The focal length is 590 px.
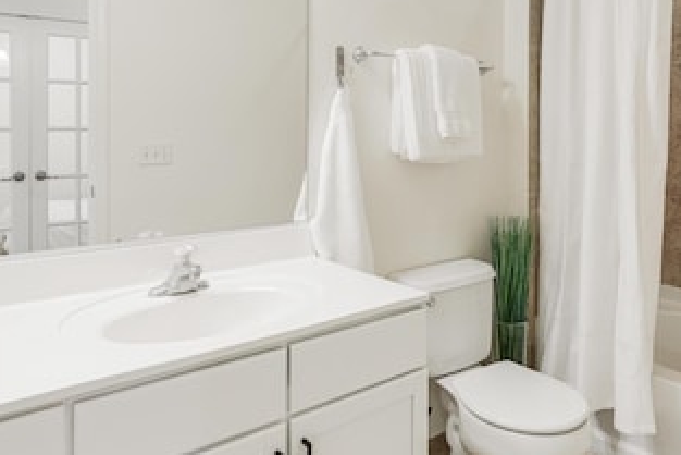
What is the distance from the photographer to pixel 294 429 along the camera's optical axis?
49.4 inches

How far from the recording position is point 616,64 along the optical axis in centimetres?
188

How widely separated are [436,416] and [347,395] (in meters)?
1.11

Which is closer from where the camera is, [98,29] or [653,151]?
[98,29]

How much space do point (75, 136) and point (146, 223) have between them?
27cm

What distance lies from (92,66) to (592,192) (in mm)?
1615

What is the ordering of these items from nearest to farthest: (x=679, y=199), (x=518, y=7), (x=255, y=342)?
(x=255, y=342) → (x=518, y=7) → (x=679, y=199)

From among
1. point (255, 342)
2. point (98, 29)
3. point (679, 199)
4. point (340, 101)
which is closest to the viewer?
point (255, 342)

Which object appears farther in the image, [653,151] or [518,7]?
[518,7]

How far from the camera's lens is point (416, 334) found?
1.44 m

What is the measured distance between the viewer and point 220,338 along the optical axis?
1.17 m

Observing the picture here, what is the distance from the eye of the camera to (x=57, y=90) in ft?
4.64

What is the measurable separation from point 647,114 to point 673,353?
1.29 metres

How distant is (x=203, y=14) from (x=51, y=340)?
0.88 metres

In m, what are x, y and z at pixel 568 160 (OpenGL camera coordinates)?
(0.87, 0.26, -2.12)

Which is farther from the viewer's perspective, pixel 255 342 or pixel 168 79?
pixel 168 79

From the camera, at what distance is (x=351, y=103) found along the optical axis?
1.86 metres

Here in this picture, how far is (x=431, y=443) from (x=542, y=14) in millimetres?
1719

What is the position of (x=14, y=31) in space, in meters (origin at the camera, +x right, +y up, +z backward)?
(-0.71, 0.44, -1.34)

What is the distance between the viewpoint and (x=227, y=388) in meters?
1.15

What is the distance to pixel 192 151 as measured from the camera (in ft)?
5.28

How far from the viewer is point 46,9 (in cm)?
137

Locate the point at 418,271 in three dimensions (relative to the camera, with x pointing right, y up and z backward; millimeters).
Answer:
(283, -140, -2071)
